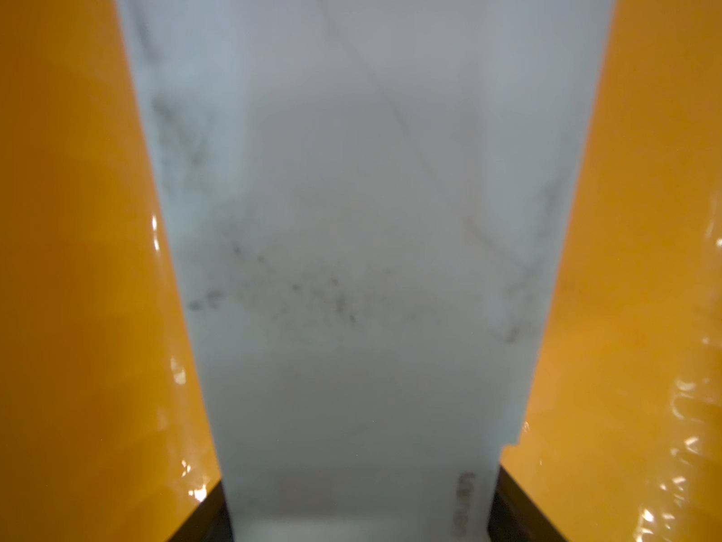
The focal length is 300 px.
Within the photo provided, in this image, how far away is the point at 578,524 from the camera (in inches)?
5.14

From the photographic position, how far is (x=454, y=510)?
0.07m

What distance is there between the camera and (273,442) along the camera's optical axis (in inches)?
2.75

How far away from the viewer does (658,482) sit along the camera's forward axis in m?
0.12

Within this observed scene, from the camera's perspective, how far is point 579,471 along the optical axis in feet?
0.41

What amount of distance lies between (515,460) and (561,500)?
0.099ft

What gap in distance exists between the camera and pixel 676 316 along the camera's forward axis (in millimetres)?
101

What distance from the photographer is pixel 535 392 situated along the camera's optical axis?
4.58 inches

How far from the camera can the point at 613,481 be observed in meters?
0.12

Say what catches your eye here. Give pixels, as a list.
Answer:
- light blue pencil case [362,235]

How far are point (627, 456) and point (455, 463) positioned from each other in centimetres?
10.8

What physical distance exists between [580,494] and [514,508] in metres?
0.10

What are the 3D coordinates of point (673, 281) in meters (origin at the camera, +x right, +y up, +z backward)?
(0.102, -0.003, -0.097)

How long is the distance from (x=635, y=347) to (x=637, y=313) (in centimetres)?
1.2

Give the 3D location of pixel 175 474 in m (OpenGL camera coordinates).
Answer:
(-0.074, -0.076, -0.120)
